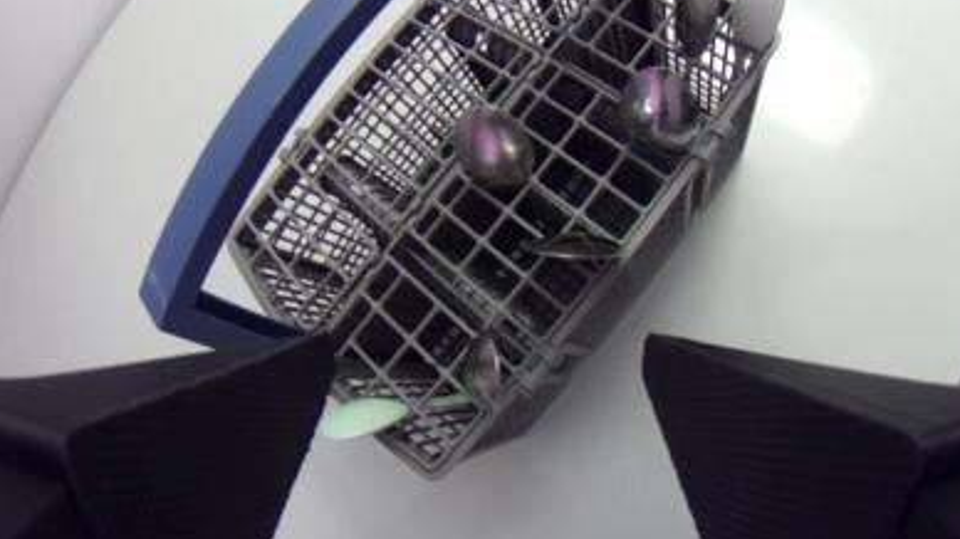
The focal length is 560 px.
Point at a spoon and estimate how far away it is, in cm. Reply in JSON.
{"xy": [656, 107], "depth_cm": 18.5}
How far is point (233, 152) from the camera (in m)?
0.13
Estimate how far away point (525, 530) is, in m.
0.28
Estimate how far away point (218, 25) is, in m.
0.49
